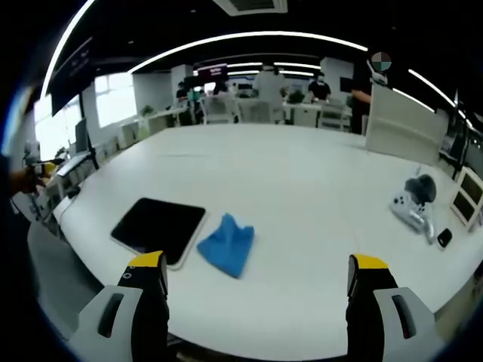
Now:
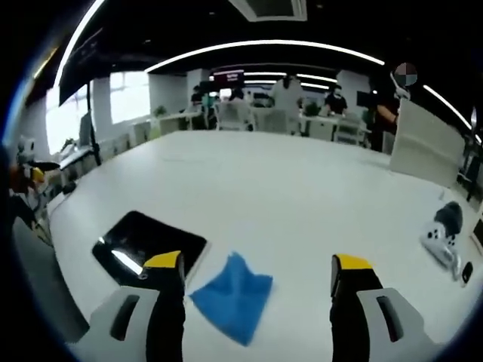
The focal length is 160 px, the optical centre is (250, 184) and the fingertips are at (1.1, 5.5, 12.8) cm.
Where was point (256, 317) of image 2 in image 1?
[243, 257]
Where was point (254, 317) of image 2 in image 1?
[242, 257]
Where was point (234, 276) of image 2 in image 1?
[227, 230]
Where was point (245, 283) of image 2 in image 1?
[235, 235]
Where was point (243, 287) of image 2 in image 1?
[234, 237]
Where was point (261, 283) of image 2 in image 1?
[246, 232]
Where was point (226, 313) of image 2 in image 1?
[222, 256]
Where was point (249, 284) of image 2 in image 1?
[238, 235]
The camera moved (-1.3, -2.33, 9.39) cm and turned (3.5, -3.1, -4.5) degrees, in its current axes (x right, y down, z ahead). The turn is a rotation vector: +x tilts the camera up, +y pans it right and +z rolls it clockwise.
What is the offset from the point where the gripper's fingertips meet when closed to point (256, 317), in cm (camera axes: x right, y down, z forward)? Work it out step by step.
Match in image 1: (243, 257)
Lens distortion: too large to triangulate
Depth by eye ≈ 13.6 cm
Right of the camera ≈ 0.7 cm
Down from the camera ≈ 15.2 cm
From the fingertips = (right, down, depth) - fingertips = (0.7, 15.2, 13.6) - (1.1, 5.5, 12.8) = (-0.4, 9.7, 0.8) cm
If I closed now, would that point be between the fingertips? no
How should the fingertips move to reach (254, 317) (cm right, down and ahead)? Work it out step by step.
Match in image 1: (242, 257)
Lens distortion: too large to triangulate
Depth by eye ≈ 13.7 cm
Right of the camera ≈ 0.5 cm
Down from the camera ≈ 15.3 cm
From the fingertips = (right, down, depth) - fingertips = (0.5, 15.3, 13.7) - (1.1, 5.5, 12.8) = (-0.6, 9.8, 0.9) cm
If I closed now, would that point be between the fingertips? no
